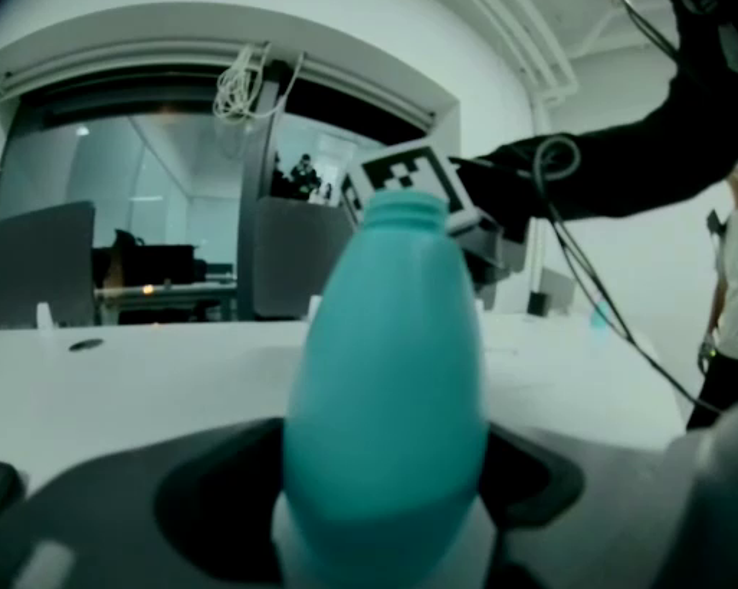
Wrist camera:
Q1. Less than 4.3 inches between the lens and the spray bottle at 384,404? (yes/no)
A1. Yes.

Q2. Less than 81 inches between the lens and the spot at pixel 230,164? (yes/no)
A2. No.

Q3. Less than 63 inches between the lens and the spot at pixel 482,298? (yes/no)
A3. Yes.

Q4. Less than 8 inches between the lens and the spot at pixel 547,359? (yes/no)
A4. No.

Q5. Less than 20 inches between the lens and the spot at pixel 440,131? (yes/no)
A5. No.

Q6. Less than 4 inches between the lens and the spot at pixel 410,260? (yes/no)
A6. Yes.

